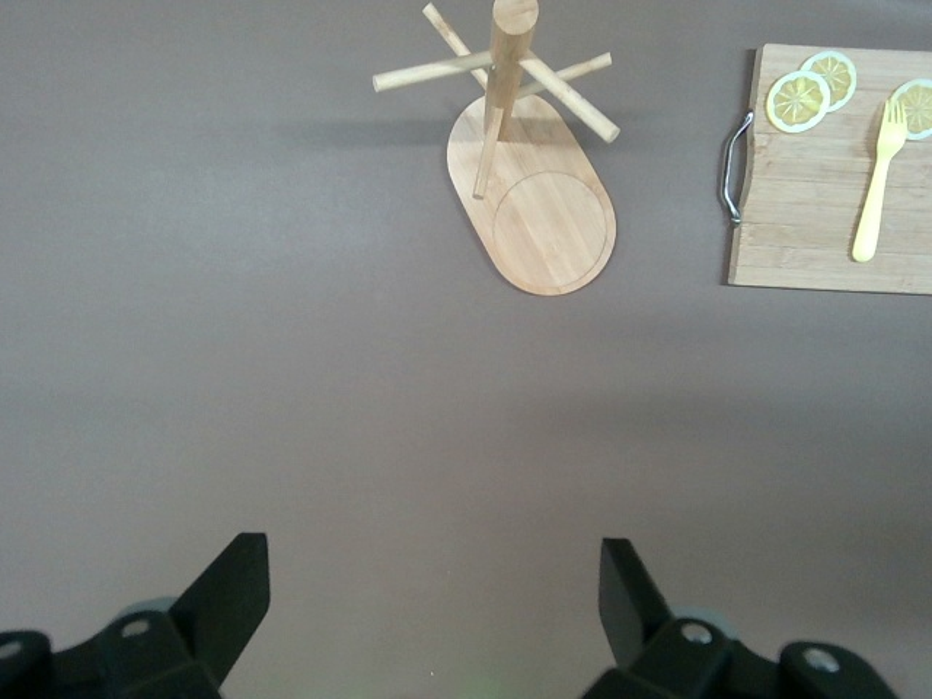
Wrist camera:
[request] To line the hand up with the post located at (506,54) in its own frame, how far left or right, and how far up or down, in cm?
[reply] right by 3.1, up by 22.6
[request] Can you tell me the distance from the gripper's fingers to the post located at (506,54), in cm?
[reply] 29.7
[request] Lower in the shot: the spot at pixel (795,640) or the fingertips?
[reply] the spot at pixel (795,640)
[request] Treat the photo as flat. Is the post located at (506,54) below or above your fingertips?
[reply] above
